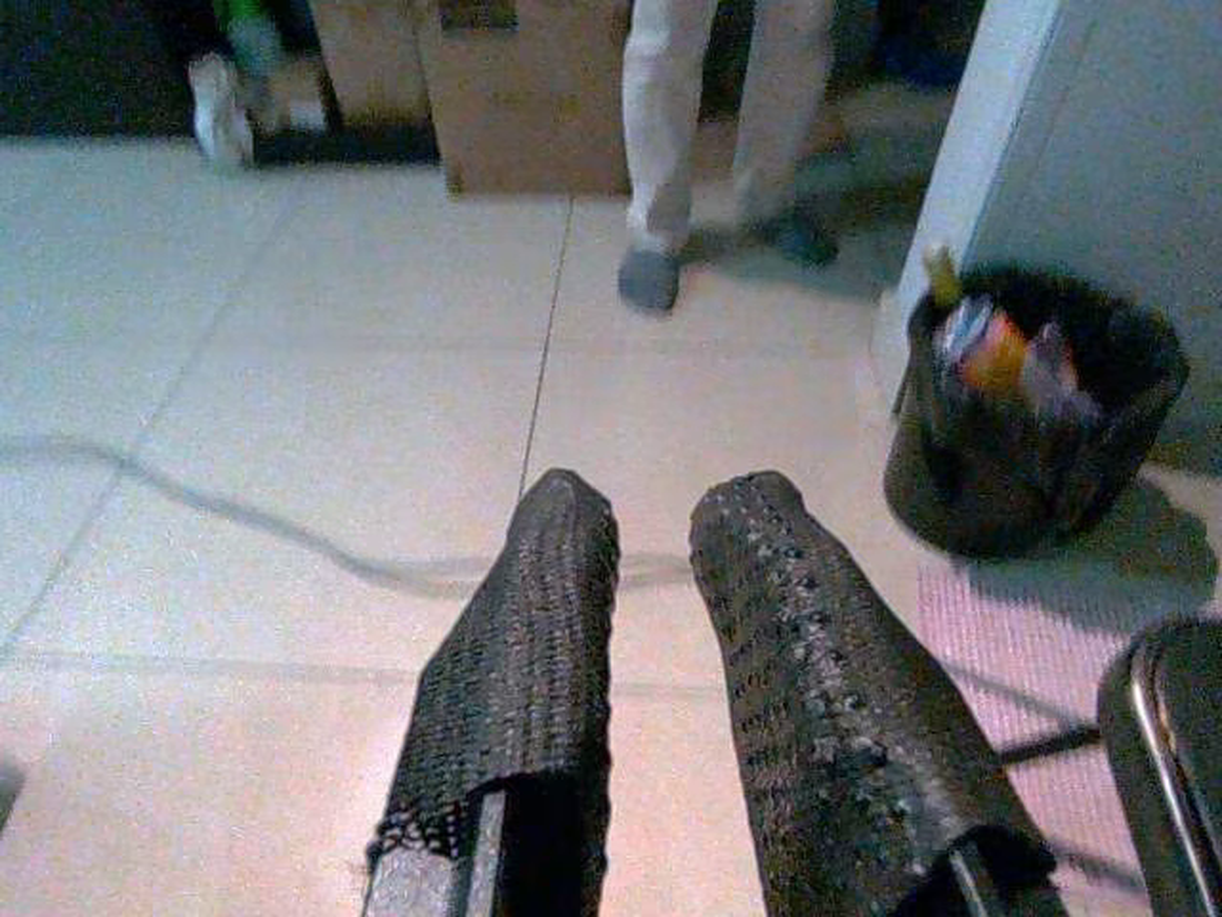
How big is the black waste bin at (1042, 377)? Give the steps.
Actual size ~ 34.0 cm
Edges: (1008, 556), (1062, 273)
Apparent size = sqrt((1062 - 1008)**2 + (556 - 273)**2) = 288 px
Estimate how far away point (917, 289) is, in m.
1.017
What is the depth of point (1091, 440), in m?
0.776
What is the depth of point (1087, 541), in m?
0.960
